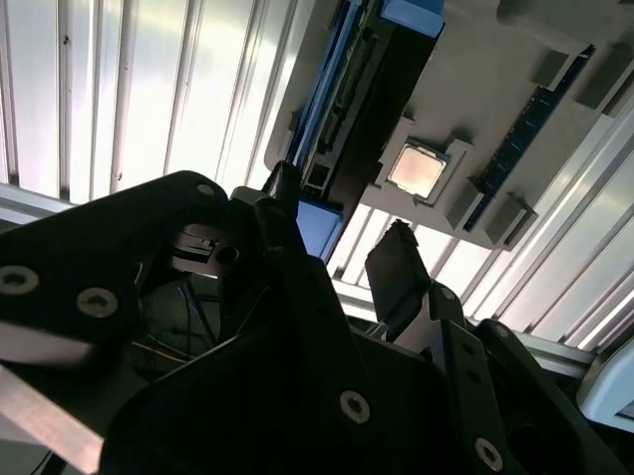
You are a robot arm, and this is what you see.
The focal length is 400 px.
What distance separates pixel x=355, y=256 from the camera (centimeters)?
Estimated at 34.8 centimeters.
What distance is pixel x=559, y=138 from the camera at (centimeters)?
Roughly 28.0 centimeters from the viewpoint.
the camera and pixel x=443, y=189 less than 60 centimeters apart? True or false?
True.
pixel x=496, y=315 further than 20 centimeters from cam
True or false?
True.
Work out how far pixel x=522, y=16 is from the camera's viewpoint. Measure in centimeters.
12.1 centimeters from the camera.
